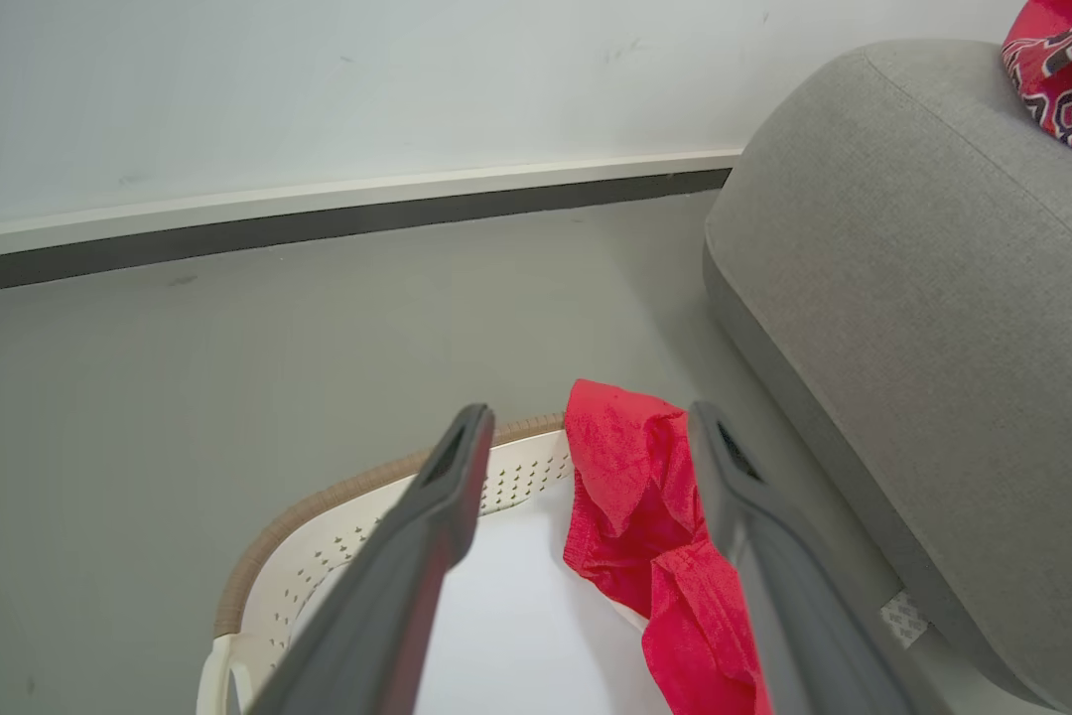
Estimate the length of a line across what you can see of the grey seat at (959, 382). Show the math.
True span: about 51.6 cm
Endpoints: (959, 42), (959, 649)
Span in the image = 649 - 42 = 607 px
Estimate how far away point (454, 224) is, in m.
0.63
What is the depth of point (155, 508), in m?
0.38
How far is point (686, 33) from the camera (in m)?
0.55
